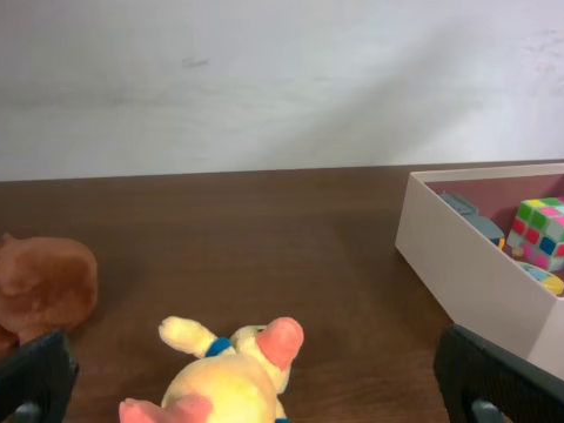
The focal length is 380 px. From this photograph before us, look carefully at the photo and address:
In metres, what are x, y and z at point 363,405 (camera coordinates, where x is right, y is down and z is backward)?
(0.057, 0.136, -0.269)

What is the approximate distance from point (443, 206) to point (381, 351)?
5.33 inches

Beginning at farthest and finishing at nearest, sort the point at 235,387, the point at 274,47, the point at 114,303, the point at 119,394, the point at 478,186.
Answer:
the point at 274,47, the point at 478,186, the point at 114,303, the point at 119,394, the point at 235,387

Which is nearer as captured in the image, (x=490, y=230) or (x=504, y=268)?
(x=504, y=268)

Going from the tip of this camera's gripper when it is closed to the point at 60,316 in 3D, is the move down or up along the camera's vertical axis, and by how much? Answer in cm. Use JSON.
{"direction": "down", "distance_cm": 4.9}

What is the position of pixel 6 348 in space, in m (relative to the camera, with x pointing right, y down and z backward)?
(-0.224, 0.111, -0.294)

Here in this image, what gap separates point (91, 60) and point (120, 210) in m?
0.21

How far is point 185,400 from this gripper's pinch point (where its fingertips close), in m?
0.12

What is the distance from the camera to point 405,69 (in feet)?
1.88

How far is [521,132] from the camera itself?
0.66 metres

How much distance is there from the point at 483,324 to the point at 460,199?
0.452 ft

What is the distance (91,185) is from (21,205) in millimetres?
94

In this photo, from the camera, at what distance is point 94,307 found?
337 mm

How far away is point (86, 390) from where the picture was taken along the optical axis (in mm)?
267

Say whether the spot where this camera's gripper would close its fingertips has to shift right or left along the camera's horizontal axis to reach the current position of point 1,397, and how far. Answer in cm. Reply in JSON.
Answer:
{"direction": "left", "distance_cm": 4.4}

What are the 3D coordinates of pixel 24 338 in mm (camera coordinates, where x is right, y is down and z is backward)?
(-198, 98, -279)

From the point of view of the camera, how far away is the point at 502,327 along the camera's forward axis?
0.28m

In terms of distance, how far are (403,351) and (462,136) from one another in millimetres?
451

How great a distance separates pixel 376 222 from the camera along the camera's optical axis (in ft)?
1.60

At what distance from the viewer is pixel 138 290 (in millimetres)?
359

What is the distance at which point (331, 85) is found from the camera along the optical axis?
56.5cm

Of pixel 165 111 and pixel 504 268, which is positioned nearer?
pixel 504 268

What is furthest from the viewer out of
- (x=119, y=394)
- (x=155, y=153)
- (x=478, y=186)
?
(x=155, y=153)

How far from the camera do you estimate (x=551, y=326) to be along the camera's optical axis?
9.78 inches

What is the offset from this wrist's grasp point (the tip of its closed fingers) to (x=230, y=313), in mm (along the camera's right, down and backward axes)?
(-39, 57, -245)

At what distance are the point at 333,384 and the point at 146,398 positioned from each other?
13.5cm

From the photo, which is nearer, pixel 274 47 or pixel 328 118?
pixel 274 47
